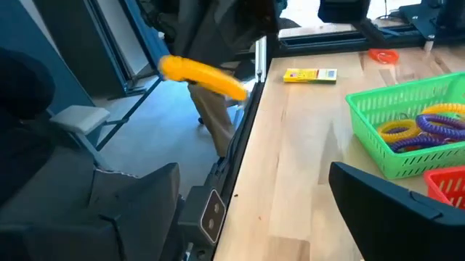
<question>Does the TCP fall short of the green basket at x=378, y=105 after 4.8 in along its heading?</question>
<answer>yes</answer>
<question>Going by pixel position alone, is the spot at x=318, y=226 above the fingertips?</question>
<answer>no</answer>
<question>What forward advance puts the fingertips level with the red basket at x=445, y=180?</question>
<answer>~3.2 in</answer>
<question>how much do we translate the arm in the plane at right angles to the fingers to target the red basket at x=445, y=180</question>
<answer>right: 6.8 in, then down: 2.3 in</answer>
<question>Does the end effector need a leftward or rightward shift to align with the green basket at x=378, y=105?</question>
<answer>right</answer>
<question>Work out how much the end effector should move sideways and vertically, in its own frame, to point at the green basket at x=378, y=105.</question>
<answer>right: 7.0 in, then down: 0.9 in</answer>
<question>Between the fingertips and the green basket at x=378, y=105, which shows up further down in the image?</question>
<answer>the fingertips</answer>
